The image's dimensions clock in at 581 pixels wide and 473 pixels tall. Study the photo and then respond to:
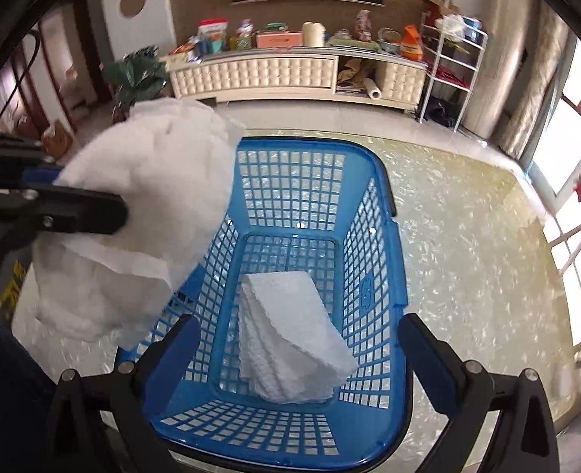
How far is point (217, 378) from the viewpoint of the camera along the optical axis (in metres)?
0.21

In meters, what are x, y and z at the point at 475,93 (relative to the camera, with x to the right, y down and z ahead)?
(1.189, -0.955, 1.009)

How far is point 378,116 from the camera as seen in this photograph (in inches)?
51.25

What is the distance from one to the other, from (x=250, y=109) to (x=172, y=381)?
157.3 centimetres

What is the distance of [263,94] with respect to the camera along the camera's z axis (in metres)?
1.36

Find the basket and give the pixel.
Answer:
[377, 293]

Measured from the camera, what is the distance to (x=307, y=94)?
1.33 m

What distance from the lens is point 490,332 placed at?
0.683ft

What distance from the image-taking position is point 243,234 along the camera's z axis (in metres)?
0.31

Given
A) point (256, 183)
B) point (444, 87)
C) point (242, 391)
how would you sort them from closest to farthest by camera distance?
point (242, 391) < point (256, 183) < point (444, 87)

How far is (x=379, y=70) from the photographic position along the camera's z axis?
1.23 meters

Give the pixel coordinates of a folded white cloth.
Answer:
(295,341)

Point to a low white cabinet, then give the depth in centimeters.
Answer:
[279,77], 125.7 centimeters

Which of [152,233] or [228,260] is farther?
[228,260]

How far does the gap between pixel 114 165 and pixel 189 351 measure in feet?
0.29

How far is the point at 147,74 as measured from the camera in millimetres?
1068

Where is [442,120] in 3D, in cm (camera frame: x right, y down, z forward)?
(102.6, -80.8, 126.0)

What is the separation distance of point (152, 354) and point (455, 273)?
13.03 inches

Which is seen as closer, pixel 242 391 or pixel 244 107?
pixel 242 391

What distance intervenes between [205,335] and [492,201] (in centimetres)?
51.7
